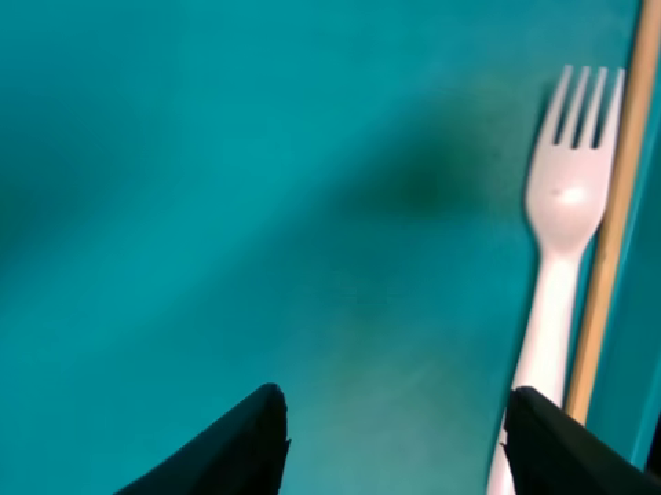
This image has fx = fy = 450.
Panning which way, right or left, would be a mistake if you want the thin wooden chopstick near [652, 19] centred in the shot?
left
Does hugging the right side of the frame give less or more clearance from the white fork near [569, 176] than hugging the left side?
less
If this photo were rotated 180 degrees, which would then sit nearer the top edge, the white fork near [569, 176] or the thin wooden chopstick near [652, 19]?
the white fork
